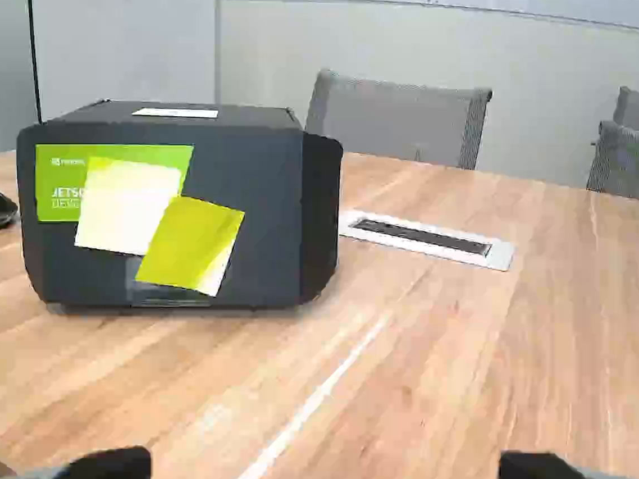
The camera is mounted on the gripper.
width of the yellow sticky note at <192, 243>:
6 cm
the black box depth:
45 cm
